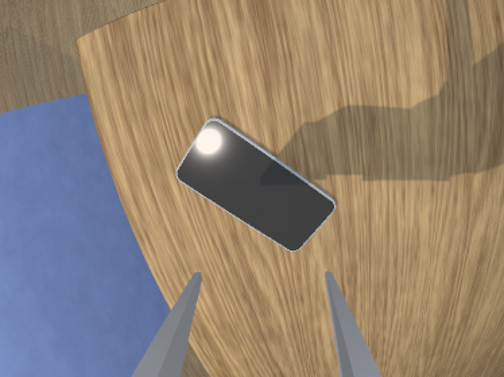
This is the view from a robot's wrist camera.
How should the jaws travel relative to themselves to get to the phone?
0.5 inches left / 0.5 inches up / 4.6 inches forward
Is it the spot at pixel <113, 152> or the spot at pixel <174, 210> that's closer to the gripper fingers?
the spot at pixel <174, 210>
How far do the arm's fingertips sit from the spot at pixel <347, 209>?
5.9 inches
